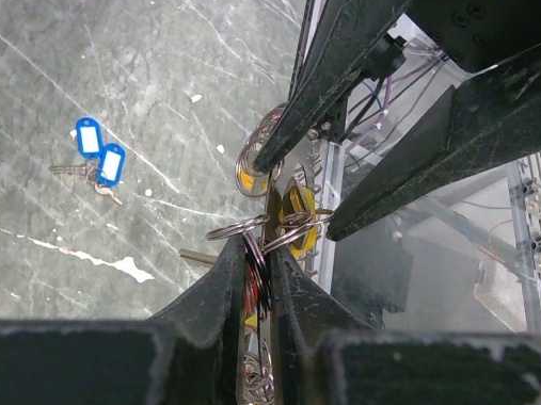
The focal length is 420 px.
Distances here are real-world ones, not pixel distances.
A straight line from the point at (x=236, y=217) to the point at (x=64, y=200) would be 177 mm long.
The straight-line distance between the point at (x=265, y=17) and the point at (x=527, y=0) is 571 mm.
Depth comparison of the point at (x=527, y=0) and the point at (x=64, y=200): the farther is the point at (x=64, y=200).
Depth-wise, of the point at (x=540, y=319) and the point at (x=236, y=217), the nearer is the point at (x=236, y=217).
